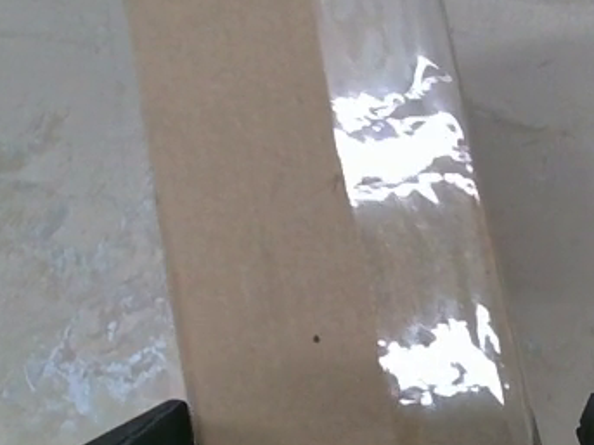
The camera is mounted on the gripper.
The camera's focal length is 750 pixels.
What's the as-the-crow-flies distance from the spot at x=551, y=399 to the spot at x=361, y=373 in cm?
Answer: 18.9
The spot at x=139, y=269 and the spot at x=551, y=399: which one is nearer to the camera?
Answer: spot at x=551, y=399
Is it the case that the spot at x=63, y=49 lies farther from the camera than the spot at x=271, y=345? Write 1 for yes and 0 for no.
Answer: 1
